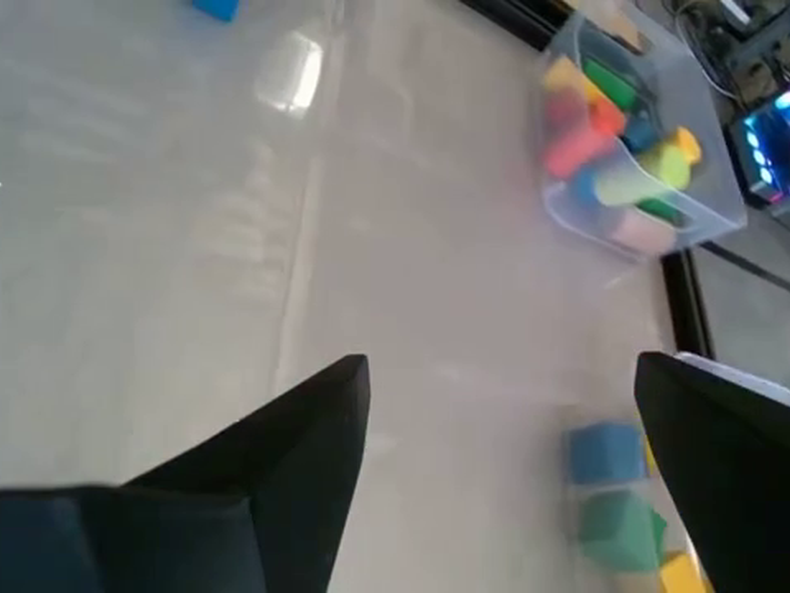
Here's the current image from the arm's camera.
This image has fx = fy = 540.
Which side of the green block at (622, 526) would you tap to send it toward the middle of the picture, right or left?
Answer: right
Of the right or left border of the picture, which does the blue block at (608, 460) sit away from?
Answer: left
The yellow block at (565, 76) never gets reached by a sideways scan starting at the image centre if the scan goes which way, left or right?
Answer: left
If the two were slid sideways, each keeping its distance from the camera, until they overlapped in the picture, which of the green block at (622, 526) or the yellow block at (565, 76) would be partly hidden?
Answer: the yellow block
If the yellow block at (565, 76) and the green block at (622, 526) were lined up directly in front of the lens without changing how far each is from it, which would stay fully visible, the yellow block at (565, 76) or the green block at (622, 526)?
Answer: the green block
